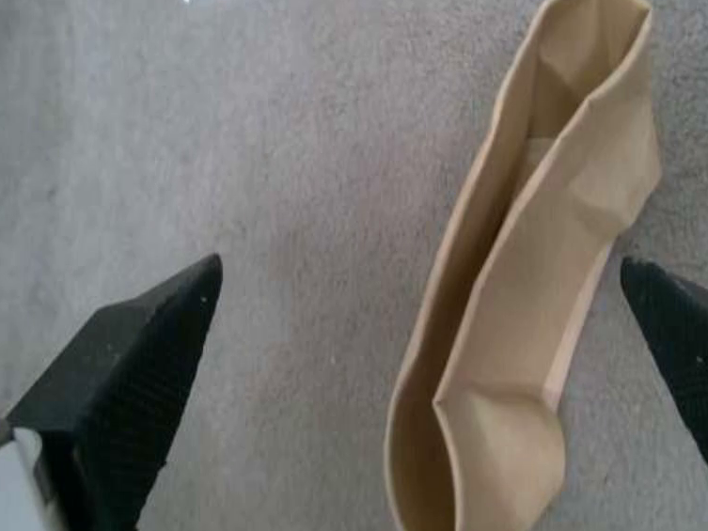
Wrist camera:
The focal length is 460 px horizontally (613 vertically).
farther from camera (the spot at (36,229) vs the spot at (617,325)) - the spot at (36,229)
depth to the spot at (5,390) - 35.2 centimeters
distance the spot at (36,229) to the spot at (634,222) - 40.7 centimeters
